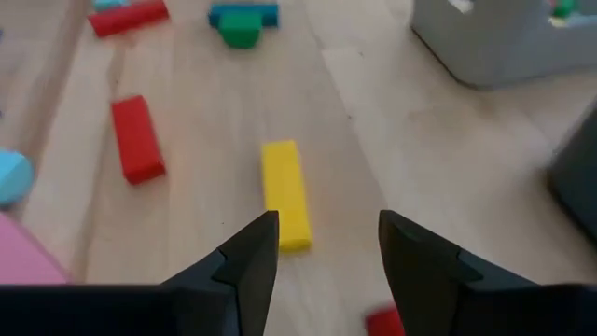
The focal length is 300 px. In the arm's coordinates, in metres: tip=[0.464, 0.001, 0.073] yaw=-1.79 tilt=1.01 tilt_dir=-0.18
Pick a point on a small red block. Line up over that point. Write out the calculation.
Small red block: at (382, 322)
Spot straight below the gripper: (326, 283)
Gap right in the image ≈ 0.026 m
Gap up in the image ≈ -0.022 m
Image right, in the arm's axes = (cos(yaw), sin(yaw)) = (cos(-1.79), sin(-1.79)) = (-0.217, -0.976)
Image up, in the arm's axes = (-sin(yaw), cos(yaw)) = (0.976, -0.217)
Move = gap right × image right + gap up × image up = 0.026 × (-0.217, -0.976) + (-0.022) × (0.976, -0.217) = (-0.027, -0.021) m
Goal = tip + move = (0.464, 0.001) + (-0.027, -0.021) = (0.437, -0.020) m
Length of the move = √((-0.027)² + (-0.021)²) = 0.034 m
Lined up before moving (within 0.02 m)? 0.034 ≥ 0.02, so no
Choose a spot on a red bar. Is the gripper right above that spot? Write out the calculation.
Red bar: at (121, 19)
Spot straight below the gripper: (326, 283)
Gap right in the image ≈ -0.194 m
Gap up in the image ≈ 0.253 m
Image right, in the arm's axes = (cos(yaw), sin(yaw)) = (cos(-1.79), sin(-1.79)) = (-0.217, -0.976)
Image up, in the arm's axes = (-sin(yaw), cos(yaw)) = (0.976, -0.217)
Move = gap right × image right + gap up × image up = -0.194 × (-0.217, -0.976) + 0.253 × (0.976, -0.217) = (0.289, 0.134) m
Goal = tip + move = (0.464, 0.001) + (0.289, 0.134) = (0.753, 0.135) m
Length of the move = √(0.289² + 0.134²) = 0.319 m
Lined up (within 0.02 m)? 0.319 ≥ 0.02, so no
